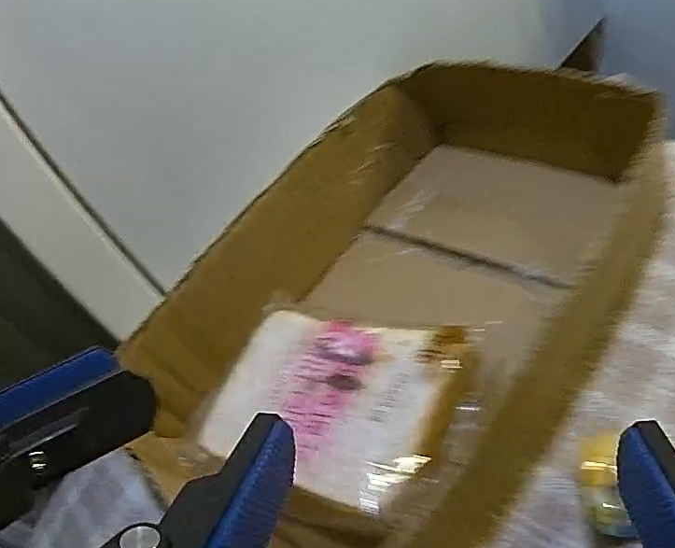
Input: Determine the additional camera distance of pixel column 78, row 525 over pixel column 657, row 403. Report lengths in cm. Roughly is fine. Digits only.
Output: 9
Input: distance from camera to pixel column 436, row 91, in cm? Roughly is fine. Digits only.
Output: 34
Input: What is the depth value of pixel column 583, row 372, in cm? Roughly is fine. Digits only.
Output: 23
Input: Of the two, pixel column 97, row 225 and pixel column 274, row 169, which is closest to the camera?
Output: pixel column 97, row 225
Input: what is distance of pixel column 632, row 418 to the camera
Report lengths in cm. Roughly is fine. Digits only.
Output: 20
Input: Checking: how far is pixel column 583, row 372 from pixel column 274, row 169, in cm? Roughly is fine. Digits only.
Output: 26
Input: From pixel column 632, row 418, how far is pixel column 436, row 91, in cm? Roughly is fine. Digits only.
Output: 22
